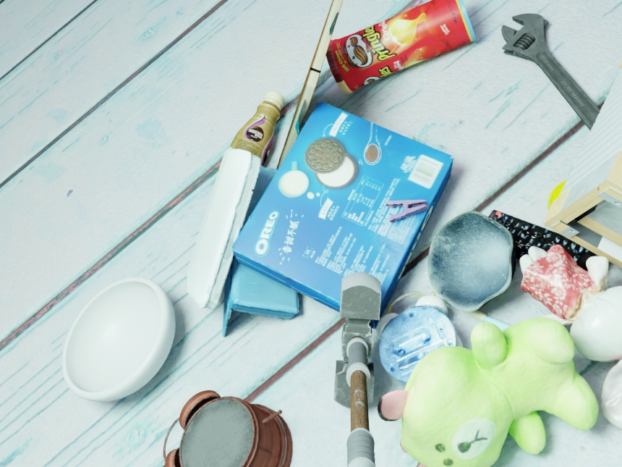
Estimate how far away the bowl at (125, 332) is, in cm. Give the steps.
Edges: (119, 281), (118, 400)
Real size ≈ 16.5 cm
Size in the image = sqrt((119 - 118)^2 + (400 - 281)^2) = 119 px
Focal length ≈ 660 px
Depth = focal length * real size / size in the image = 660 * 16.5 / 119 = 91.5 cm
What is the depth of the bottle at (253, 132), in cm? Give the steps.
Edges: (276, 92), (249, 153)
Real size ≈ 10.4 cm
Size in the image = sqrt((276 - 249)^2 + (153 - 92)^2) = 67 px
Depth = focal length * real size / size in the image = 660 * 10.4 / 67 = 102.4 cm
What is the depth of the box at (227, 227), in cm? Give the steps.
Edges: (245, 150), (197, 306)
Real size ≈ 22.0 cm
Size in the image = sqrt((245 - 197)^2 + (306 - 150)^2) = 163 px
Depth = focal length * real size / size in the image = 660 * 22.0 / 163 = 89.1 cm
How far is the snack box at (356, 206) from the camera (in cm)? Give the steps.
Edges: (381, 126), (300, 292)
Real size ≈ 23.4 cm
Size in the image = sqrt((381 - 300)^2 + (292 - 126)^2) = 185 px
Depth = focal length * real size / size in the image = 660 * 23.4 / 185 = 83.5 cm
